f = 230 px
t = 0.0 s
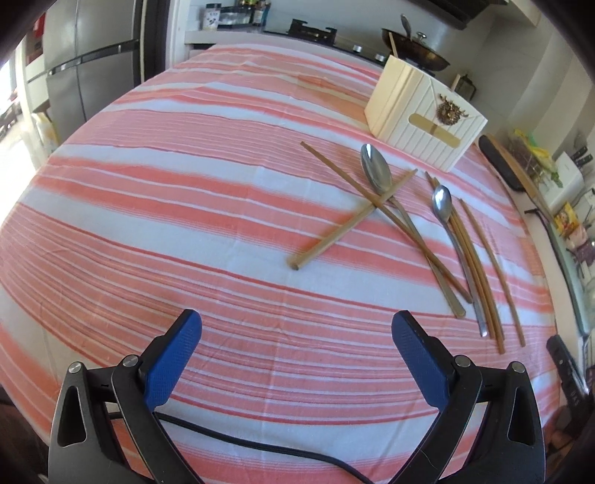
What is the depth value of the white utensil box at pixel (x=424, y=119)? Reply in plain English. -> 0.244 m.
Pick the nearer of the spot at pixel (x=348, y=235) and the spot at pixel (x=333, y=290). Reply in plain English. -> the spot at pixel (x=333, y=290)
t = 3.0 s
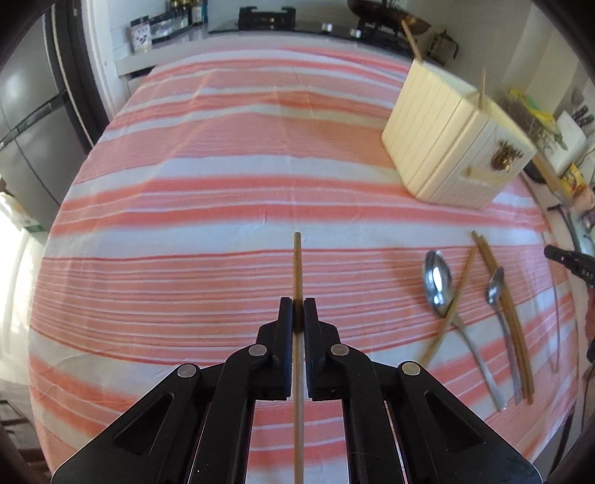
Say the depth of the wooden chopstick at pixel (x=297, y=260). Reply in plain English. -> Close to 0.135 m.
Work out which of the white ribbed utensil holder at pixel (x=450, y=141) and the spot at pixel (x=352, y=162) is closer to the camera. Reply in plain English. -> The white ribbed utensil holder at pixel (x=450, y=141) sits closer.
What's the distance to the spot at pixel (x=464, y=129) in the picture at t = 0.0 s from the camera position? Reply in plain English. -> The spot at pixel (x=464, y=129) in the picture at t = 0.0 s sits about 0.234 m away.
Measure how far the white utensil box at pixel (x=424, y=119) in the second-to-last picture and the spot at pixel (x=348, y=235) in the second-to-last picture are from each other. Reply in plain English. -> It's about 0.223 m.
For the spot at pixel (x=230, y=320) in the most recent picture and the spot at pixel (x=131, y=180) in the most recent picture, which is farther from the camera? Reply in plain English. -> The spot at pixel (x=131, y=180) in the most recent picture is more distant.
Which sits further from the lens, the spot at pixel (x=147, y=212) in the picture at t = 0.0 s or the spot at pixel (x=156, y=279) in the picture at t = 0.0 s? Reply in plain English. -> The spot at pixel (x=147, y=212) in the picture at t = 0.0 s is further.
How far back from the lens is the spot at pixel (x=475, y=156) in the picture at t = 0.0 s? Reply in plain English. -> About 0.443 m.
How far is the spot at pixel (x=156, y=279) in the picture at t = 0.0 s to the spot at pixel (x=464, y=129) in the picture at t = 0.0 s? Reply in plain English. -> They're about 0.398 m apart.
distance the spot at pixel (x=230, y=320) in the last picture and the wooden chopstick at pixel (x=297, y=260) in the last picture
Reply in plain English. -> Somewhere around 0.062 m.
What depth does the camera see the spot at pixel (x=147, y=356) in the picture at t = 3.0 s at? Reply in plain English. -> I'd say 0.123 m.
